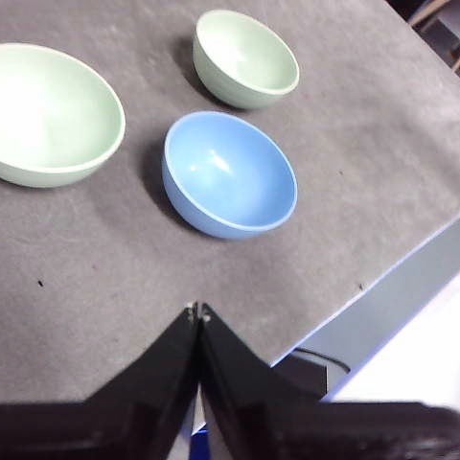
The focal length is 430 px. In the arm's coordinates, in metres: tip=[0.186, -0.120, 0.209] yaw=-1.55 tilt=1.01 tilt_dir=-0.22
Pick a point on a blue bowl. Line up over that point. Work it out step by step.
Blue bowl: pixel (230, 182)
Going straight down, the gripper lands at: (87, 437)
Gap right in the picture ≈ 0.111 m
Gap up in the picture ≈ 0.250 m
Picture right, in the arm's axes = (cos(yaw), sin(yaw)) = (cos(-1.55), sin(-1.55)) = (0.021, -1.000)
Picture up, in the arm's axes = (-sin(yaw), cos(yaw)) = (1.000, 0.021)
Move = gap right * picture right + gap up * picture up = 0.111 * (0.021, -1.000) + 0.250 * (1.000, 0.021) = (0.252, -0.106) m
New position = tip + move = (0.186, -0.120) + (0.252, -0.106) = (0.438, -0.226) m
Length of the move = sqrt(0.252^2 + (-0.106)^2) = 0.273 m
Already lined up (within 0.02 m)? 0.273 >= 0.02, so no
